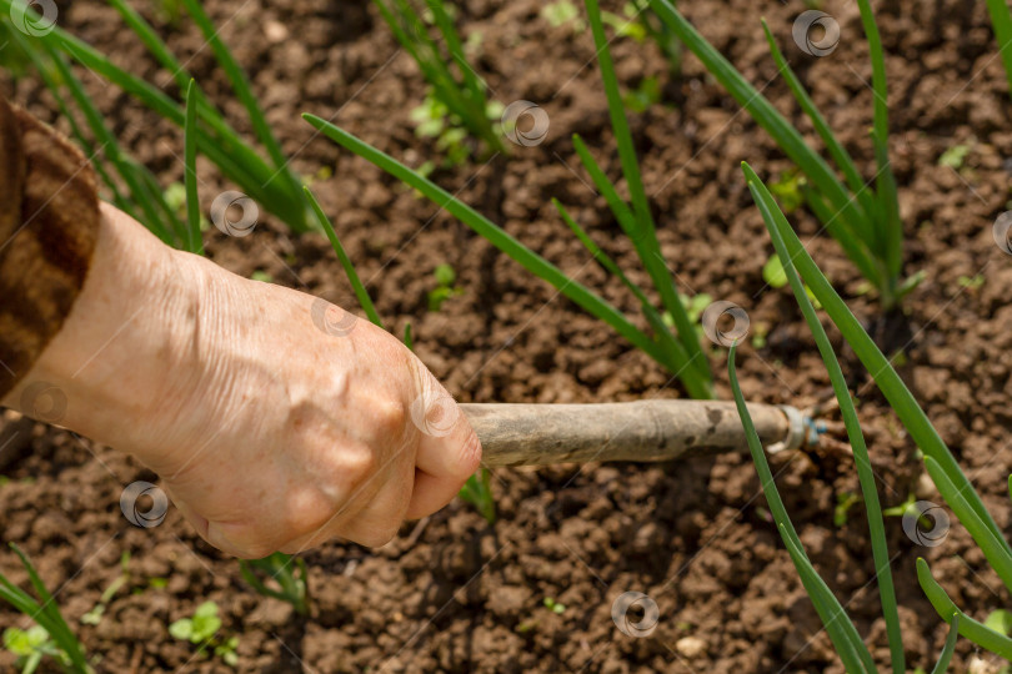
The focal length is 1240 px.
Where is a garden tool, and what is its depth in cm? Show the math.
Location: (629, 429)
Edge pixels: (476, 432), (816, 427)
Span in pixels = √((816 - 476)² + (432 - 427)²) = 340 px
True span ≈ 17.0 cm
Depth = focal length · true span / span in pixels = 1240 · 17.0 / 340 = 62.0 cm
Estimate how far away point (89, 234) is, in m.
0.487
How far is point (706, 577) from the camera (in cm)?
70.6
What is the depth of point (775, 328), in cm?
75.7
